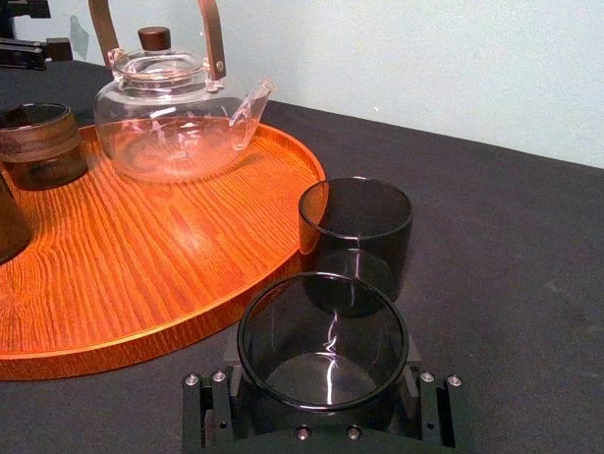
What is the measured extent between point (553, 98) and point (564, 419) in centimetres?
32.3

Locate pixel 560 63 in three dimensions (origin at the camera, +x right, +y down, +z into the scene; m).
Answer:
(0.244, -0.155, 0.360)

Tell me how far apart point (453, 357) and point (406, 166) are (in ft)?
0.724

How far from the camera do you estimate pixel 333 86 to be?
0.502m

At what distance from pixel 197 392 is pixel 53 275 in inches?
6.71

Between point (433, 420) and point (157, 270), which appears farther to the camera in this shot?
point (157, 270)

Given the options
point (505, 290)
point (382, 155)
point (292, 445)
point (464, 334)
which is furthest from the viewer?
point (382, 155)

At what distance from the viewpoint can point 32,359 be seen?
187 mm

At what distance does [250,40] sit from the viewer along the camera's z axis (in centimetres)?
53.7

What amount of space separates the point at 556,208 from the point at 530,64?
0.157 metres

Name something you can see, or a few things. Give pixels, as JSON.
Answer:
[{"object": "glass", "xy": [320, 340]}]

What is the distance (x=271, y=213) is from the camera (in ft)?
1.024

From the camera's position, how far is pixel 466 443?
13.1 cm

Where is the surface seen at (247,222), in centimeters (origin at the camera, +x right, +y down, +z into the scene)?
(-4.2, -0.3, 30.3)

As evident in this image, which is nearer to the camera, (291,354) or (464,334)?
(291,354)

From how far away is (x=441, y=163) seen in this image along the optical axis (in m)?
0.384

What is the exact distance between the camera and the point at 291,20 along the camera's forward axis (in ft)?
1.606

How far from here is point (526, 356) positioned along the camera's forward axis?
0.200 metres
